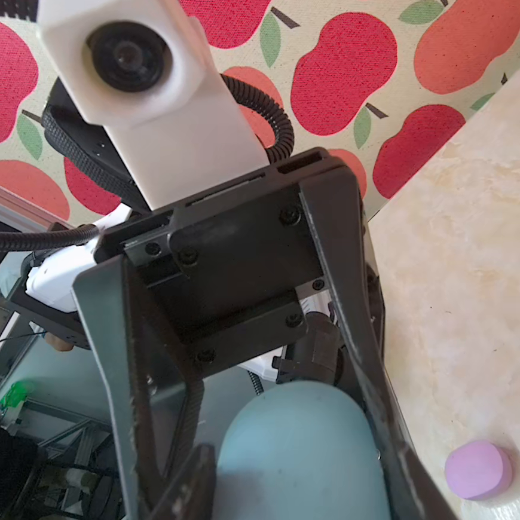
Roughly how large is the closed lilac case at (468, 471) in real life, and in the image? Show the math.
Physical size ≈ 6.2 cm
Edges: (445, 477), (512, 463)
Size in pixels = sqrt((512 - 445)^2 + (477 - 463)^2) = 68 px
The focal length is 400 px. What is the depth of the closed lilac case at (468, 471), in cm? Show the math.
Distance from the camera = focal length * physical size / size in pixels = 400 * 6.2 / 68 = 36.5 cm
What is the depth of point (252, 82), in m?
0.614
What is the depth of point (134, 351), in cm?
10.8
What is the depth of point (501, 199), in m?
0.517
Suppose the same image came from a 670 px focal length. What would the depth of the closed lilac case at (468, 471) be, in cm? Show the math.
Distance from the camera = focal length * physical size / size in pixels = 670 * 6.2 / 68 = 61.1 cm
